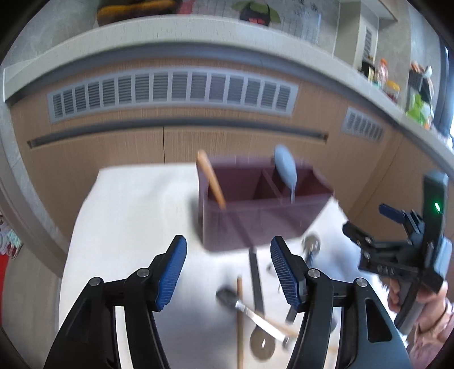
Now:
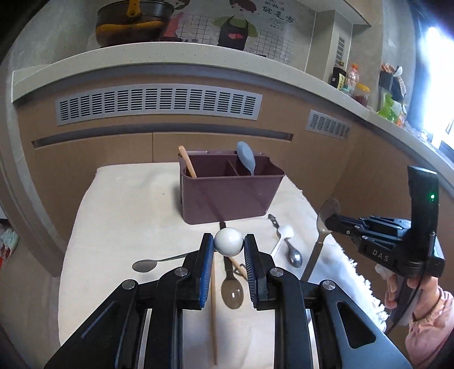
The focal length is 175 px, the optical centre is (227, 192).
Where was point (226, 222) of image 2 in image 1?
[256, 247]
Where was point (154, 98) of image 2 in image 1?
[164, 87]
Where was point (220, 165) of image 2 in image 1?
[253, 179]
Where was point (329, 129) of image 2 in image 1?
[364, 130]
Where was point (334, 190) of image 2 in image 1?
[360, 195]
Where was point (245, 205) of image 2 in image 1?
[282, 231]
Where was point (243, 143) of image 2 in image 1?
[282, 150]
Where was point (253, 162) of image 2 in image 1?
[294, 177]
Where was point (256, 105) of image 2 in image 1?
[290, 98]
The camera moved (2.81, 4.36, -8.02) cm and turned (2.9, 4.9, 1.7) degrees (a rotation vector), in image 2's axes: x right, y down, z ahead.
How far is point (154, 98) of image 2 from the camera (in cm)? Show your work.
Same point in image 1: (164, 87)
Lens distortion: too large to triangulate
Depth ≈ 36.0 cm
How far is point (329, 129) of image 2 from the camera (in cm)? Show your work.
Same point in image 1: (364, 130)
Lens distortion: too large to triangulate
Depth ≈ 56.8 cm
